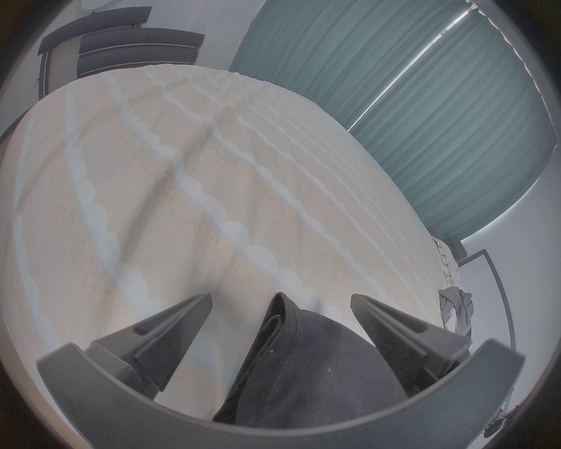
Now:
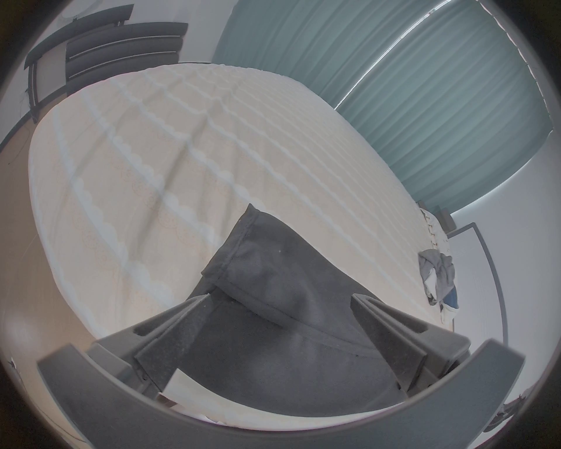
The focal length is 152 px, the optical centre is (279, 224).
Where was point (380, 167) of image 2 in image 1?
[399, 196]
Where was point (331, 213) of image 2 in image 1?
[374, 272]
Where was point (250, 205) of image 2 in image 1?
[278, 285]
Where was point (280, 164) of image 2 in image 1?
[314, 203]
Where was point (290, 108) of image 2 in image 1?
[313, 127]
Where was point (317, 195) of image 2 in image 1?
[359, 247]
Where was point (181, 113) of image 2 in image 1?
[176, 119]
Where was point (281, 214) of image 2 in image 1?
[322, 290]
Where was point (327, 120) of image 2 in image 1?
[347, 143]
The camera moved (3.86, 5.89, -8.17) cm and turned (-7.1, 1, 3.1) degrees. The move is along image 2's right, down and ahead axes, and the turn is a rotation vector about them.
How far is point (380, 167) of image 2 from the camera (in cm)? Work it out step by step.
Same point in image 1: (399, 196)
Lens distortion: too large to triangulate
Depth: about 74.6 cm
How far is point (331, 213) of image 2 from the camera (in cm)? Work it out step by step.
Same point in image 1: (374, 272)
Lens distortion: too large to triangulate
Depth: about 28.6 cm
